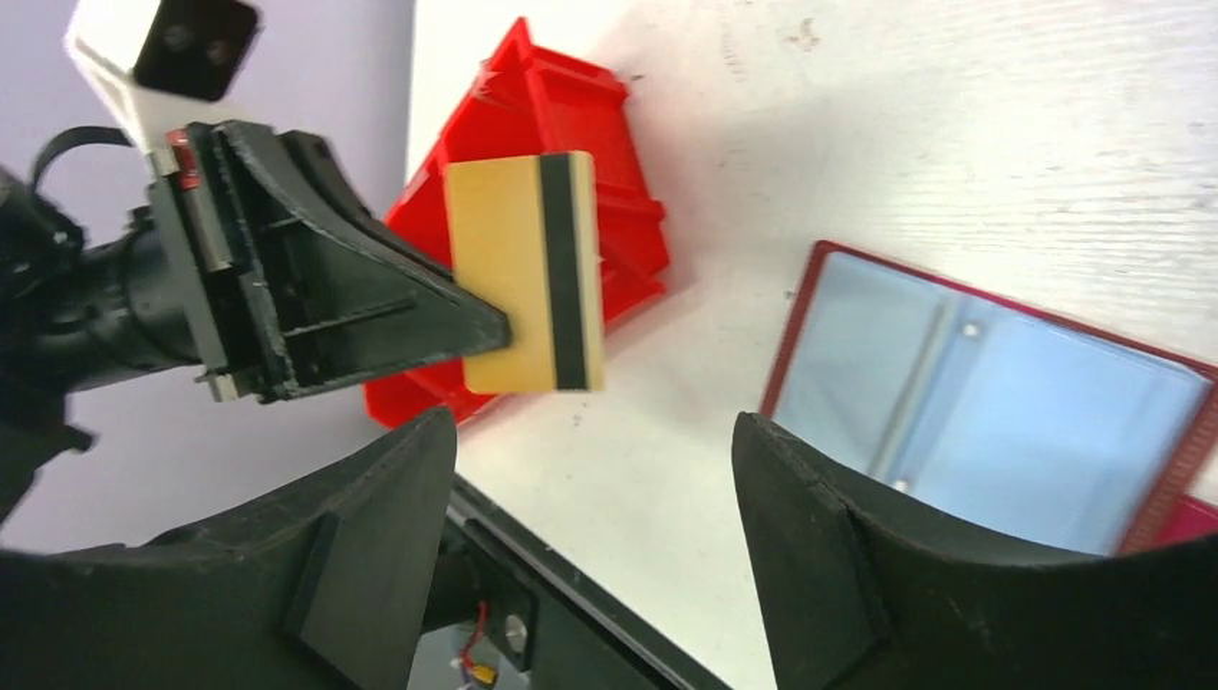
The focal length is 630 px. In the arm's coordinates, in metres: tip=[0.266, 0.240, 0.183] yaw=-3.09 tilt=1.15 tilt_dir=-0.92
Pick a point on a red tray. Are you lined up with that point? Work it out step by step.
Red tray: pixel (543, 104)
Where the gripper would land if lowered straight down: (924, 382)
Gap right in the image ~ -0.177 m
Gap up in the image ~ 0.148 m
Image right, in the arm's axes = (cos(yaw), sin(yaw)) = (cos(-3.09), sin(-3.09)) = (-0.999, -0.052)
Image up, in the arm's axes = (-sin(yaw), cos(yaw)) = (0.052, -0.999)
Move = gap right * image right + gap up * image up = -0.177 * (-0.999, -0.052) + 0.148 * (0.052, -0.999) = (0.185, -0.139) m
New position = tip + move = (0.266, 0.240) + (0.185, -0.139) = (0.451, 0.101) m
Length of the move = sqrt(0.185**2 + (-0.139)**2) = 0.231 m
Lined up (within 0.02 m)? 0.231 >= 0.02, so no
